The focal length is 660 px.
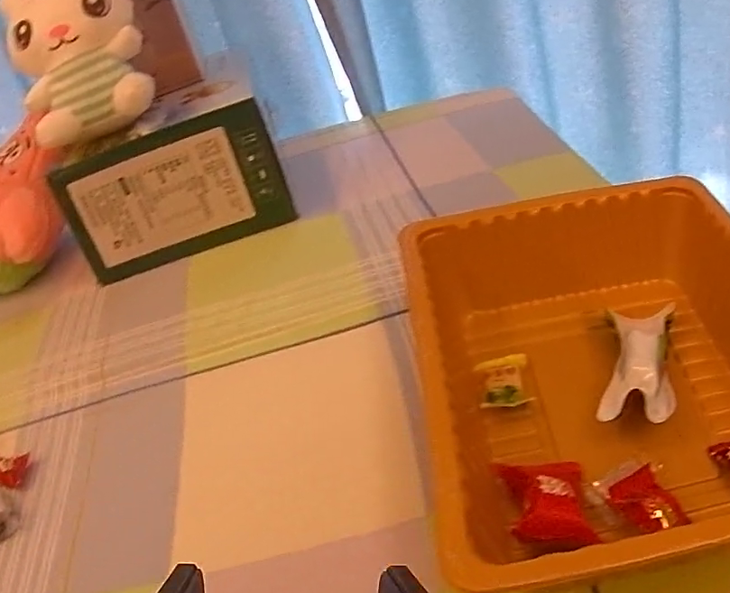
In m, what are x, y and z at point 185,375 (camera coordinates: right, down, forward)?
(-0.131, 0.056, 0.483)

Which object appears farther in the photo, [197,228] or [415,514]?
[197,228]

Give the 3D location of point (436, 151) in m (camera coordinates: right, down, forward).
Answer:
(0.075, -0.151, 0.692)

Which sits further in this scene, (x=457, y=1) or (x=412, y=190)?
(x=457, y=1)

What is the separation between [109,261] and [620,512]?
0.502 m

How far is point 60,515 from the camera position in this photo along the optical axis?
39.6 centimetres

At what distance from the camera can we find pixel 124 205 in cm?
59.1

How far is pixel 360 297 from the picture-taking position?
511 millimetres

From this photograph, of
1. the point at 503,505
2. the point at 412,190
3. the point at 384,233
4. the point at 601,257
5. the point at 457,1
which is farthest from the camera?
the point at 457,1

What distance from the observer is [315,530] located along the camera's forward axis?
1.145 ft

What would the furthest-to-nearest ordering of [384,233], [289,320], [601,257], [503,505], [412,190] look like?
[412,190] > [384,233] > [289,320] > [601,257] > [503,505]

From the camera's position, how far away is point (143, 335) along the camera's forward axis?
21.25 inches

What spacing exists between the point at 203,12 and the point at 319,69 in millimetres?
166

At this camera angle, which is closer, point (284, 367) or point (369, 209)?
point (284, 367)

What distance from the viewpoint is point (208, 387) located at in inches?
18.39

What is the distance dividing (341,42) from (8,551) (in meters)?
0.667

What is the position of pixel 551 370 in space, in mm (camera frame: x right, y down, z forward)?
(115, 42, 405)

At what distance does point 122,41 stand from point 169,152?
117 millimetres

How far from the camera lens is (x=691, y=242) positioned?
1.386ft

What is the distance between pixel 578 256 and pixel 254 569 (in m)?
0.290

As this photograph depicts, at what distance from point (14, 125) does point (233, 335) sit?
2.186 ft

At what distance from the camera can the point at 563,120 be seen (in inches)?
34.51

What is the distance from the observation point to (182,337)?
0.524 meters
